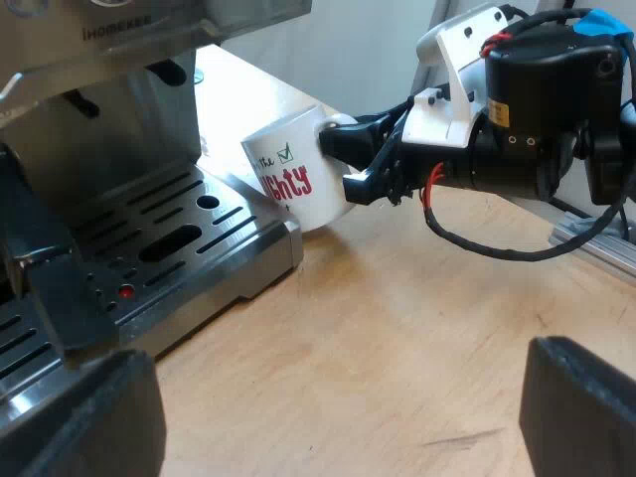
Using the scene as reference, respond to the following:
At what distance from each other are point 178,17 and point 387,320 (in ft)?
0.979

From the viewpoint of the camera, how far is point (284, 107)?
0.742m

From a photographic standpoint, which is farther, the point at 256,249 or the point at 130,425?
the point at 256,249

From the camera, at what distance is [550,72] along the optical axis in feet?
1.059

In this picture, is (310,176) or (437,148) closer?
(437,148)

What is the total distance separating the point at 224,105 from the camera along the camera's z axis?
28.42 inches

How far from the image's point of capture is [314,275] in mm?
536

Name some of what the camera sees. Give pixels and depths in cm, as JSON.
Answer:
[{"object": "wooden worktop", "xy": [397, 328], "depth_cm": 50.6}]

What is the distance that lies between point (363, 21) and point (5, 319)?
1.281m

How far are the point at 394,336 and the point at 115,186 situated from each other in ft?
0.843

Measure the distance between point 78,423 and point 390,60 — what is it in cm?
149.7

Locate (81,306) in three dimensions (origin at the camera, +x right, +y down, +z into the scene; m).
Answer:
(-0.092, 0.020, 0.229)

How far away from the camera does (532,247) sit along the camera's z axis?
24.21 inches

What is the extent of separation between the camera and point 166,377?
435 mm

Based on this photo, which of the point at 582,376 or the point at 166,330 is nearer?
the point at 582,376

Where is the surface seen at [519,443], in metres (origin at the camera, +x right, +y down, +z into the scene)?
(0.141, 0.139, 0.443)

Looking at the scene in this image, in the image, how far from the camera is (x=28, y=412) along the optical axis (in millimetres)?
342

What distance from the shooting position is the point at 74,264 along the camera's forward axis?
24.2 centimetres
